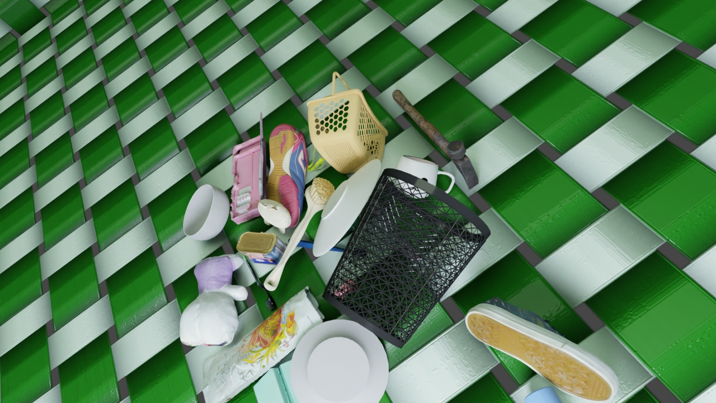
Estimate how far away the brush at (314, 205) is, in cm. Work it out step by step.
Opposite edges: (327, 179), (264, 286)
True span across the line of sight: about 26.0 cm
Span in pixels = sqrt((327 - 264)^2 + (286 - 179)^2) = 124 px
Focal length: about 510 px
Depth = focal length * true span / span in pixels = 510 * 26.0 / 124 = 106.9 cm
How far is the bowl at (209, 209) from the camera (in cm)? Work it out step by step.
Opposite edges: (206, 184), (206, 240)
True span across the line of sight: about 13.3 cm
Span in pixels = 240 - 184 = 56 px
Depth = focal length * true span / span in pixels = 510 * 13.3 / 56 = 121.1 cm
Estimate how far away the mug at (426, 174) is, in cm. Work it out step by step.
Opposite edges: (395, 168), (454, 184)
True span across the line of sight: about 12.3 cm
Span in pixels = sqrt((454 - 395)^2 + (184 - 168)^2) = 61 px
Depth = focal length * true span / span in pixels = 510 * 12.3 / 61 = 102.8 cm
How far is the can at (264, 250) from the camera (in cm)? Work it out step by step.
Opposite edges: (236, 244), (285, 249)
True span across the line of sight: about 10.6 cm
Span in pixels = sqrt((285 - 236)^2 + (249 - 244)^2) = 49 px
Depth = focal length * true span / span in pixels = 510 * 10.6 / 49 = 110.3 cm
